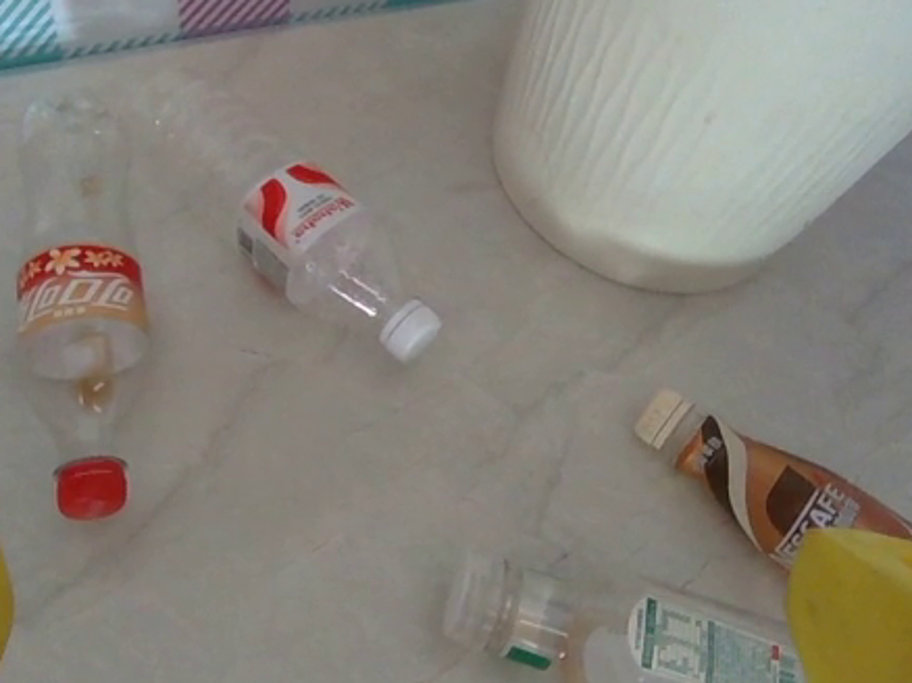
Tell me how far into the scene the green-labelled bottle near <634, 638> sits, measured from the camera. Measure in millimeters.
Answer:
345
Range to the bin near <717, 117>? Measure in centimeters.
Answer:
39
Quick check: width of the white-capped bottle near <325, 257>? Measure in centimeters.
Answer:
7
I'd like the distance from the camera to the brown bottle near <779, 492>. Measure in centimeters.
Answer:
41
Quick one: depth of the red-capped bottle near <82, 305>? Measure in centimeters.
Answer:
39
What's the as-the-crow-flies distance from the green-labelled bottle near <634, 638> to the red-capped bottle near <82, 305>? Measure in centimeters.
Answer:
29
